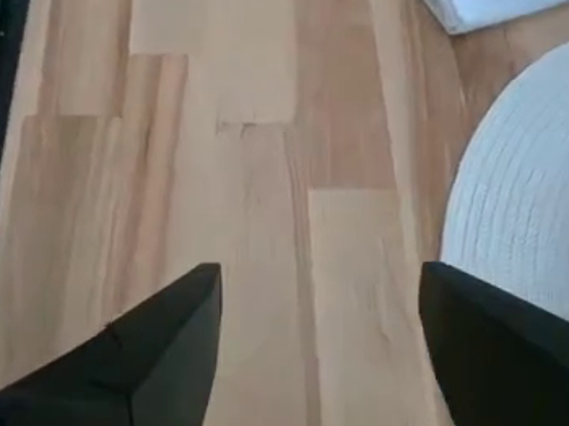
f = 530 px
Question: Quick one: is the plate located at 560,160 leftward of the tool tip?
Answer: No

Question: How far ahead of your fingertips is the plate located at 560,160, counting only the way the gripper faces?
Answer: About 16.0 centimeters

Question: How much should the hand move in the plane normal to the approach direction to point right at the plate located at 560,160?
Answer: Right 13.6 centimeters, down 2.2 centimeters

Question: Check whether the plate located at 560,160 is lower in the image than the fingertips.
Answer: No

